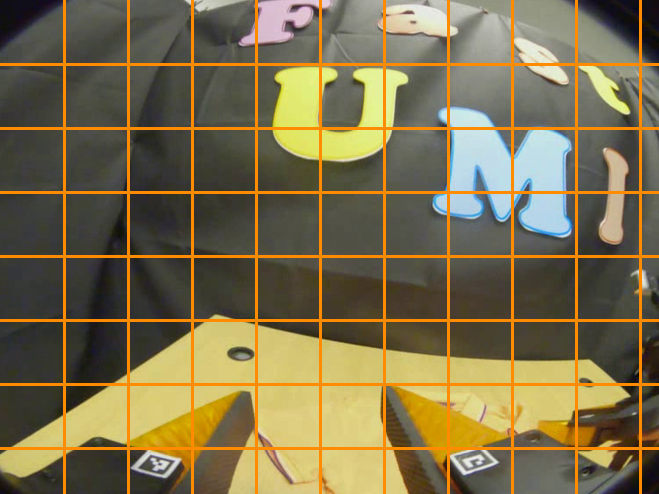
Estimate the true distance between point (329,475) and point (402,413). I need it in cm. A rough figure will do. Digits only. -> 28
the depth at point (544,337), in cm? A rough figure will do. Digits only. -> 57
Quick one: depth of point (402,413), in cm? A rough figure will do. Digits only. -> 11
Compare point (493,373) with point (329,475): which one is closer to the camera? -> point (329,475)
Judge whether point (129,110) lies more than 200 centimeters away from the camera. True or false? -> False
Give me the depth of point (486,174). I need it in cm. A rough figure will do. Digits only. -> 58
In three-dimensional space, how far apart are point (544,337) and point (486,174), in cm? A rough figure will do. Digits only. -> 53
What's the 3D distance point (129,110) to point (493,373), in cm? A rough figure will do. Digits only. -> 146
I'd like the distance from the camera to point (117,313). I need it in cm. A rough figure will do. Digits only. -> 80
